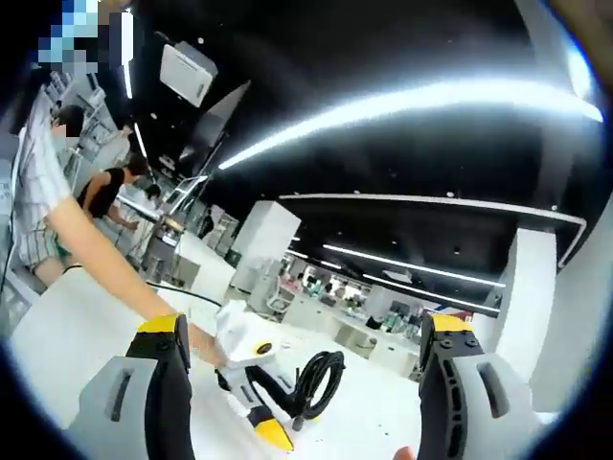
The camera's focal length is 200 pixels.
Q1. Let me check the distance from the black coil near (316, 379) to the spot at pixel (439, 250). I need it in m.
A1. 4.1 meters

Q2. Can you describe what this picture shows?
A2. A wide-angle view of a bright room with a dark ceiling, where a person's arm reaches across a white table toward a white, black and yellow device beside a coiled black cable, with gripper jaws in the foreground and people in the background.

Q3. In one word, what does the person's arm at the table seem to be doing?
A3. Reaching

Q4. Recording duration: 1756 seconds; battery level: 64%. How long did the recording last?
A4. The recording lasted 1756 seconds.

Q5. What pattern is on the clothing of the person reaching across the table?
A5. Stripes or checks

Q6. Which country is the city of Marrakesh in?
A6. Marrakesh is in Morocco.

